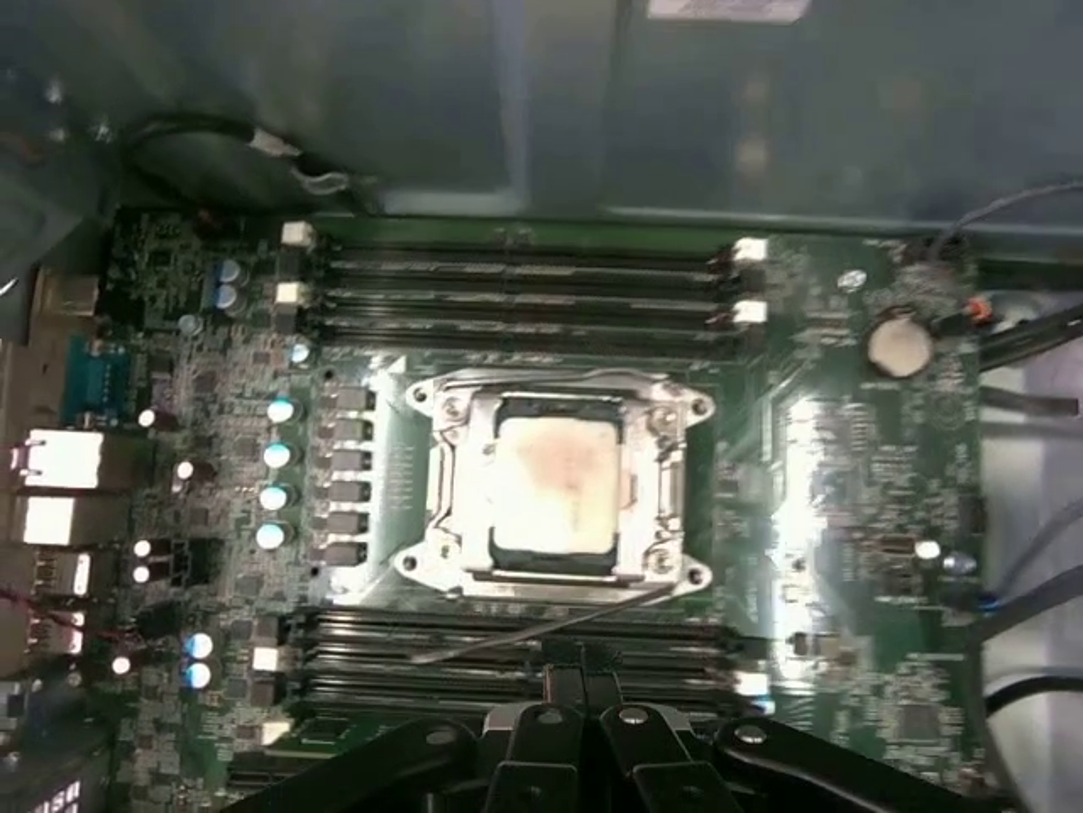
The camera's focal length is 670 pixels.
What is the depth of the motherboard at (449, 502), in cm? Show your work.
Physical size ≈ 29.0 cm
Endpoints: (132, 511), (979, 488)
Size in pixels = √((979 - 132)² + (511 - 488)²) = 847 px
Distance = focal length × physical size / size in pixels = 670 × 29.0 / 847 = 22.9 cm
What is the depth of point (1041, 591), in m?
0.185
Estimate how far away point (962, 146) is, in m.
0.178
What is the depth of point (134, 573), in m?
0.215
